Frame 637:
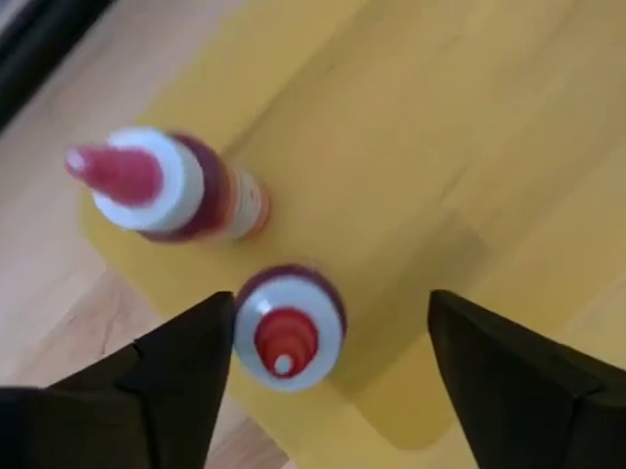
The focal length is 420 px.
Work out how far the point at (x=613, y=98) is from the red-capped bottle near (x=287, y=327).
approximately 7.3 inches
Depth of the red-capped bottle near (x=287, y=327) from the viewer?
approximately 3.9 inches
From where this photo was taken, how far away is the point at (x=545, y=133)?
approximately 7.6 inches
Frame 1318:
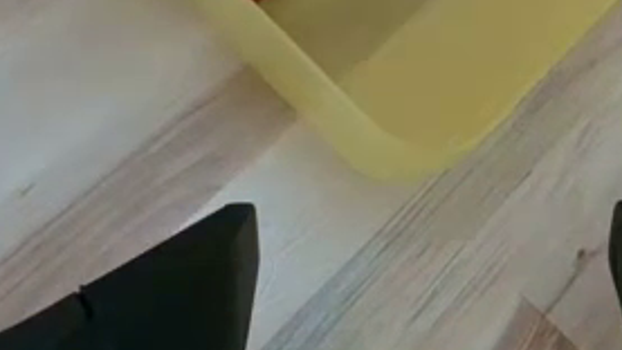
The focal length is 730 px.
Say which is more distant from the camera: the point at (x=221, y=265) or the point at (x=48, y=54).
the point at (x=48, y=54)
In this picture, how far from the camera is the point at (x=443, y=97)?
approximately 9.5 inches
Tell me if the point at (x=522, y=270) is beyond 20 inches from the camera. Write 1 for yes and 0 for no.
0
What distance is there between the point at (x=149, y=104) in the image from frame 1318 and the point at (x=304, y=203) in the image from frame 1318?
approximately 2.4 inches
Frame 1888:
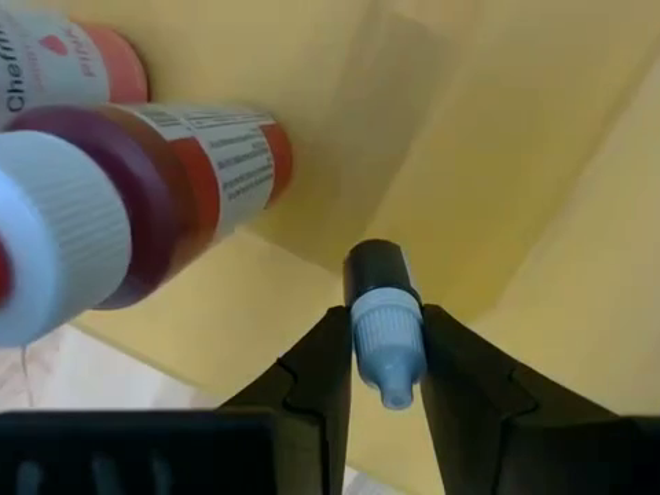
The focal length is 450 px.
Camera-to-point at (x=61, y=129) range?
approximately 2.9 inches
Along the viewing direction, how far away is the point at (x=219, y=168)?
approximately 3.8 inches
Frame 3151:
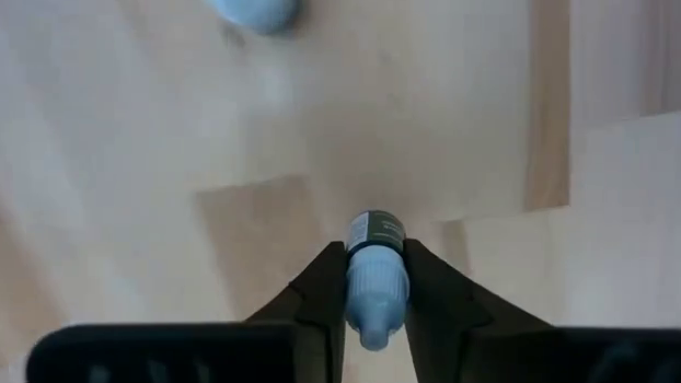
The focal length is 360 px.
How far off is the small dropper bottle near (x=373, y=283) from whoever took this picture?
approximately 3.2 inches
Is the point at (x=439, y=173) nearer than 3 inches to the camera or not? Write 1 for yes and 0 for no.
0
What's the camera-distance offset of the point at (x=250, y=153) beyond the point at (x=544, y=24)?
approximately 1.0 inches
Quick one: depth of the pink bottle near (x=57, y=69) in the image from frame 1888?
approximately 4.3 inches
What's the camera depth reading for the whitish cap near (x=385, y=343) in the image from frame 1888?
approximately 3.6 inches
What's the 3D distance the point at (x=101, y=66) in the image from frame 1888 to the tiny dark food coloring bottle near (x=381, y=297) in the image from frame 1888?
approximately 3.8 inches
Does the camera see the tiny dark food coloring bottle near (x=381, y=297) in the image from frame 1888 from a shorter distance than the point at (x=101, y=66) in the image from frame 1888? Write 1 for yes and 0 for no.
1
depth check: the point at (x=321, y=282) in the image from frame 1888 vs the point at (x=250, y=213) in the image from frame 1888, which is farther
the point at (x=321, y=282) in the image from frame 1888
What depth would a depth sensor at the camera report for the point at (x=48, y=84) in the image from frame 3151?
approximately 5.1 inches
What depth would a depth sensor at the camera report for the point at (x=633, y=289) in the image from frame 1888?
approximately 5.4 inches
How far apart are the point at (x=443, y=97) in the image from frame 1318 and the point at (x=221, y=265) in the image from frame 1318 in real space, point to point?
approximately 6.5 inches
